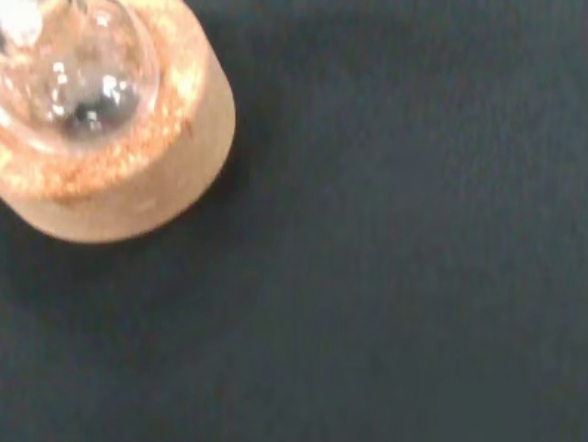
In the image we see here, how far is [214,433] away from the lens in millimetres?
246

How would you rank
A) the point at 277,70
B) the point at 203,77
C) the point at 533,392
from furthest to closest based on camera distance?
the point at 277,70 > the point at 203,77 > the point at 533,392

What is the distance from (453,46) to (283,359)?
0.114m

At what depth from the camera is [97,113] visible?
0.253m

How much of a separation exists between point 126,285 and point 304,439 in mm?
73

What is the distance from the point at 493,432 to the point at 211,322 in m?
0.086

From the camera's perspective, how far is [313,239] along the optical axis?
26.6 cm

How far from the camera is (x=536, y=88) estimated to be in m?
0.274

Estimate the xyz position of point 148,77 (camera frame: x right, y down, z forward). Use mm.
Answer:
(-40, -40, 259)

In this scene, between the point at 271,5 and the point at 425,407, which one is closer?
the point at 425,407

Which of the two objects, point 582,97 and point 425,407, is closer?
point 425,407

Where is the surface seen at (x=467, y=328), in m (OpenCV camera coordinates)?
(0.047, 0.029, 0.245)

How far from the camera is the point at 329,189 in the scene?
10.74 inches

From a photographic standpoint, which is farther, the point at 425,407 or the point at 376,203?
the point at 376,203

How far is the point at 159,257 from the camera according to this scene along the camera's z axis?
274 mm

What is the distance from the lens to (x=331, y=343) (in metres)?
0.251

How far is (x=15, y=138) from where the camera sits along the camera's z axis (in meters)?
0.257

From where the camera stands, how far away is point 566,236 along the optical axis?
0.823 feet

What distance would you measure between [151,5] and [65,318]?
9.6 centimetres

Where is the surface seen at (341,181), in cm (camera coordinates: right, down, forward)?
(1.4, -1.2, 27.3)

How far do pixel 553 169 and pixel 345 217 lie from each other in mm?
62

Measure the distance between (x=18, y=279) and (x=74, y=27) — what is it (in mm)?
81

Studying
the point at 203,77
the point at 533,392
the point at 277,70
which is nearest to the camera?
the point at 533,392
